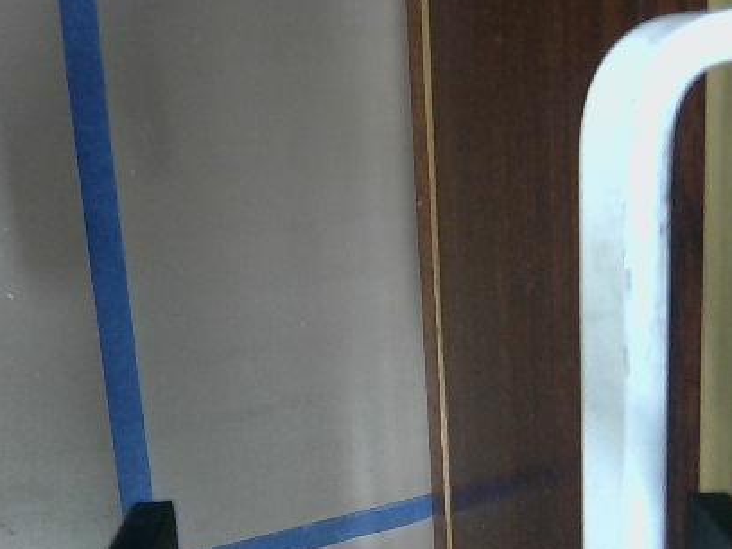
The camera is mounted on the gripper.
Let me know the depth of point (612, 191). Answer: Approximately 13.2 centimeters.
Estimate how far point (392, 133) lies from point (47, 345) in the physical scene. Answer: Approximately 12.9 centimeters.
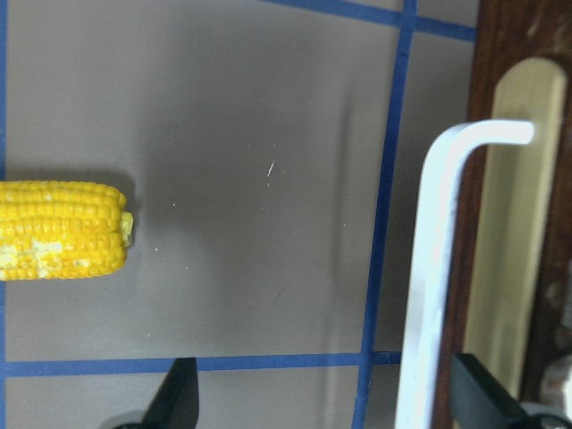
Let me know the depth of point (306, 120). Answer: Approximately 28.0 centimeters.
Estimate how far point (555, 26) lies from point (5, 140) in the physical scene. Answer: Approximately 27.1 centimeters.
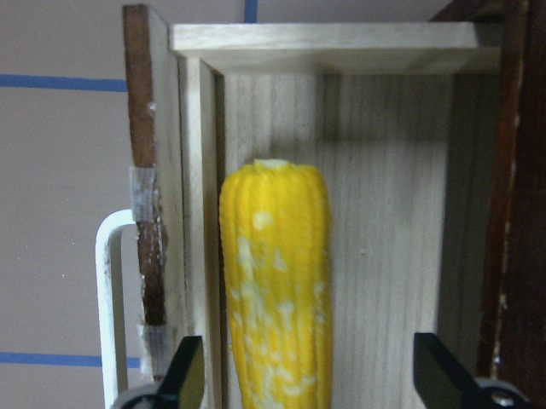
Let me know the depth of point (267, 262). Answer: Approximately 17.9 centimeters.
Estimate how far point (267, 262) lies from point (359, 132) in the physical scene. Answer: Approximately 10.1 centimeters.
